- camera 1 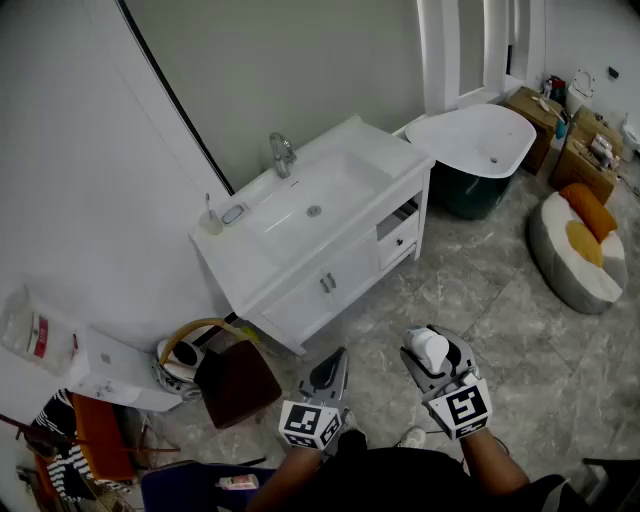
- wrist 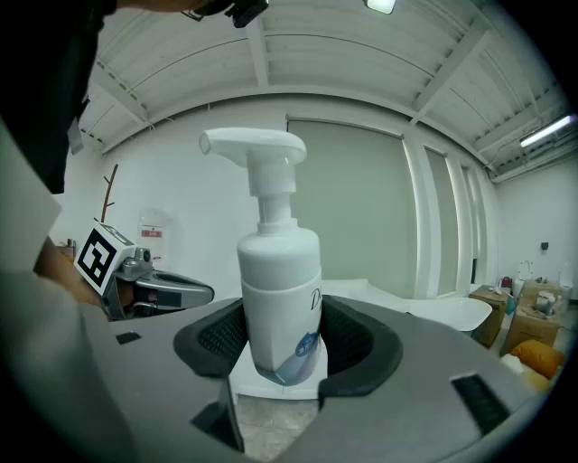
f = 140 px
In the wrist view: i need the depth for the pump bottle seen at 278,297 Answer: Approx. 6.2 centimetres
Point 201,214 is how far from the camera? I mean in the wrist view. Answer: Approx. 108.5 centimetres
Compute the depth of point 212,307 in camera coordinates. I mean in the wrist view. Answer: Approx. 7.0 centimetres
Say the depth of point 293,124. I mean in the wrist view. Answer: Approx. 134.6 centimetres
